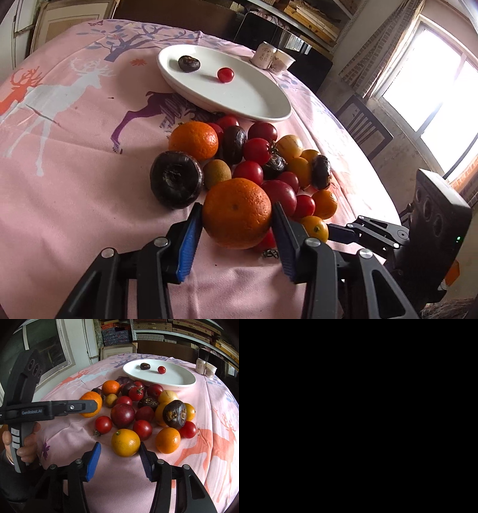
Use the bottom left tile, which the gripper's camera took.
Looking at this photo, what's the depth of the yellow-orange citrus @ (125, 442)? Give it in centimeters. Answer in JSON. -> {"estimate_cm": 10.3}
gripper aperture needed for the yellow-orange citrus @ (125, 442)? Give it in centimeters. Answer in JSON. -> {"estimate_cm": 3.6}
